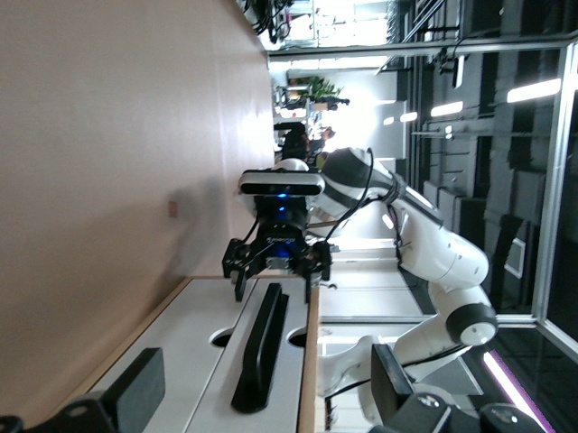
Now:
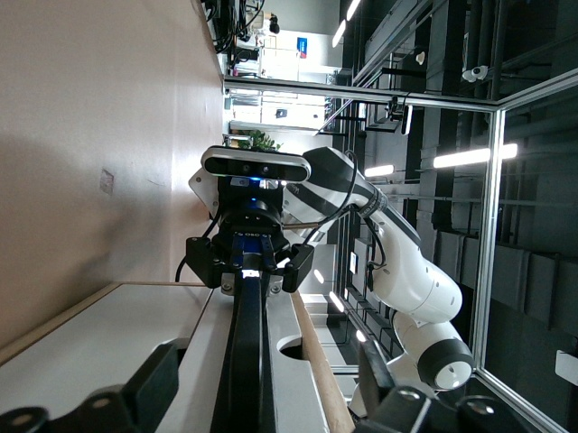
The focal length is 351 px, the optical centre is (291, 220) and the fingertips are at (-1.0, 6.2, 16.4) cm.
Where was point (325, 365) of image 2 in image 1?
[314, 351]
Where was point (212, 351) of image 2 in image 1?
[248, 336]
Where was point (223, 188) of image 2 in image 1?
[258, 200]
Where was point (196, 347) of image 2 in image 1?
[239, 333]
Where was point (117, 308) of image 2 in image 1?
[191, 300]
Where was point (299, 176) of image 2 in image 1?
[315, 191]
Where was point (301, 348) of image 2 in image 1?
[306, 335]
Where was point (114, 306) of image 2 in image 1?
[188, 298]
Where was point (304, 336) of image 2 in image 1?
[308, 327]
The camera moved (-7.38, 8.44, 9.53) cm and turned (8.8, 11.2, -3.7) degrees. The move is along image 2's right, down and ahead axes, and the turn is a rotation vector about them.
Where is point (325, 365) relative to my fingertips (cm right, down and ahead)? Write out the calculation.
Match in image 1: (314, 351)
Lens distortion: small
With the camera's turn undone = (314, 351) rotated by (-8.8, -11.2, 3.7) degrees = (233, 417)
Disparity in x = 233 - 325 = -92 px
Pixels from centre = 233 - 291 = -58 px
Depth = (focal length * move right - pixels from centre * move ahead) / disparity = (351 * (-7.38) - (-58) * 9.53) / (-92) = (-2590.38 - (-552.74)) / (-92) = -2037.64 / (-92) = 22.1 cm
Right of the camera = (x - centre x) * depth / focal length = (325 - 291) * 22.1 / 351 = 2.1 cm
Down from the camera = (y - centre y) * depth / focal length = (365 - 220) * 22.1 / 351 = 9.1 cm
From the fingertips = (right, down, depth) - fingertips = (2.1, 9.1, 22.1) - (-1.0, 6.2, 16.4) = (3.1, 2.9, 5.7) cm
Between the fingers? no
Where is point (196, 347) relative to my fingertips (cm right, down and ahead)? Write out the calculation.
Match in image 1: (239, 333)
Lens distortion: small
With the camera's turn undone = (239, 333) rotated by (-8.8, -11.2, 3.7) degrees = (149, 398)
Disparity in y = 398 - 347 = 51 px
Pixels from centre = 398 - 220 = 178 px
Depth = (focal length * move down - pixels from centre * move ahead) / disparity = (351 * 8.44 - 178 * 9.53) / 51 = (2962.44 - 1696.34) / 51 = 1266.1 / 51 = 24.8 cm
Right of the camera = (x - centre x) * depth / focal length = (196 - 291) * 24.8 / 351 = -6.7 cm
Down from the camera = (y - centre y) * depth / focal length = (347 - 220) * 24.8 / 351 = 9.0 cm
From the fingertips = (right, down, depth) - fingertips = (-6.7, 9.0, 24.8) - (-1.0, 6.2, 16.4) = (-5.7, 2.8, 8.4) cm
Between the fingers? no
